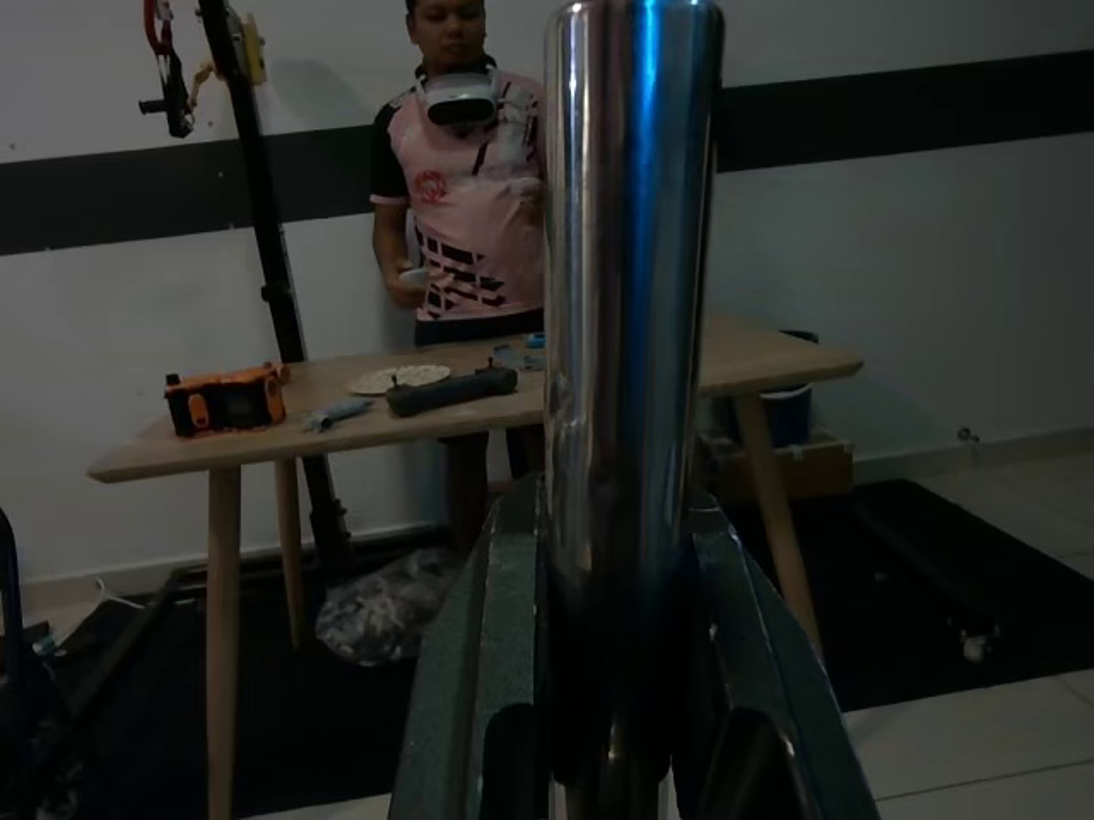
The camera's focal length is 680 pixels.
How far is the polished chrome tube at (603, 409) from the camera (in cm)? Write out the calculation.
Actual span ~ 1.5 cm
Opposite edges: (548, 408), (693, 411)
Span in pixels = sqrt((693 - 548)**2 + (411 - 408)**2) = 145 px
Distance from the camera = focal length * actual span / span in pixels = 680 * 1.5 / 145 = 7.0 cm
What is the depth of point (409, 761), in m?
0.06
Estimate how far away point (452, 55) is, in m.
1.30
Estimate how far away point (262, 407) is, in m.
0.95
